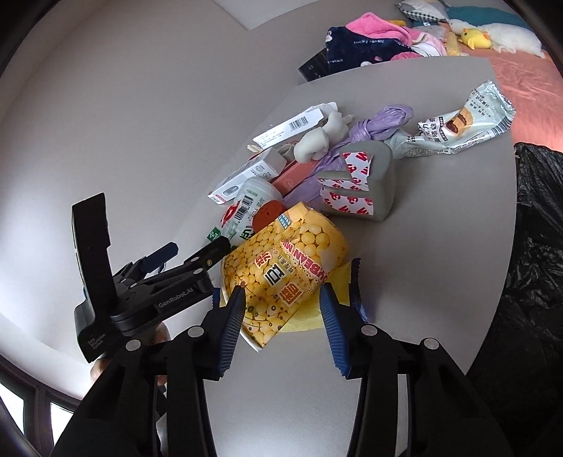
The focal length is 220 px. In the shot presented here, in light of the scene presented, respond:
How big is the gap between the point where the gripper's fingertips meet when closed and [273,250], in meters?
0.029

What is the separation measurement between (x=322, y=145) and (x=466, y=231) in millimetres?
138

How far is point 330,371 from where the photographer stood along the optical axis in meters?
0.118

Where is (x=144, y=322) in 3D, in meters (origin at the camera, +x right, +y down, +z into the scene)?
(-0.091, 0.057, 0.114)

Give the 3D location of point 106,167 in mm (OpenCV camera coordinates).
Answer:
(-345, -135, 305)

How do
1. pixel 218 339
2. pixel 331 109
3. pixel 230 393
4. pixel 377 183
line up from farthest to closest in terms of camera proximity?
pixel 331 109 → pixel 230 393 → pixel 377 183 → pixel 218 339

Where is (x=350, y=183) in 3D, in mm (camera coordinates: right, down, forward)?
(50, -38, 148)

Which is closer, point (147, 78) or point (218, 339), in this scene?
point (218, 339)

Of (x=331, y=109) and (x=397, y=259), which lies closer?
(x=397, y=259)

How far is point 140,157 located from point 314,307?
0.427 meters

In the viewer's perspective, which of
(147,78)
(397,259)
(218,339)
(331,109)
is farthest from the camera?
(147,78)

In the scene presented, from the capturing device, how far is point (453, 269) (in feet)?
0.329

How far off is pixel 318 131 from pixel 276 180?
0.078m

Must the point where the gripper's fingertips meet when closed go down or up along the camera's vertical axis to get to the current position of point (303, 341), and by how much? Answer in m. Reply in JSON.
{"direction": "down", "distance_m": 0.040}

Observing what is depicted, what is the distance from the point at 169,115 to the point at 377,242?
0.445m

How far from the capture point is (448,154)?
13.4 cm

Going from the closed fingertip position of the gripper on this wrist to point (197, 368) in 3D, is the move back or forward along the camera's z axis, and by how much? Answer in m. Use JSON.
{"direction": "back", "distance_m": 0.069}

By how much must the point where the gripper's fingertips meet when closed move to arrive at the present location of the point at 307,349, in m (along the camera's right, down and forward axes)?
(0.017, 0.044, 0.009)

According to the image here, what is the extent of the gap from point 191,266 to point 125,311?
63 millimetres

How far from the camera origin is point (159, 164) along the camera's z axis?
375mm

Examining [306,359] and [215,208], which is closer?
[306,359]

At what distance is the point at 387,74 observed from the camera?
25.4 cm

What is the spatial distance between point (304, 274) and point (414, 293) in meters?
0.071

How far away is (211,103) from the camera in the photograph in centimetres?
39.5

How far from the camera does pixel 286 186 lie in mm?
236

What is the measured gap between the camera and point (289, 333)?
0.502 ft

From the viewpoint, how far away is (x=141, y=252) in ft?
1.315
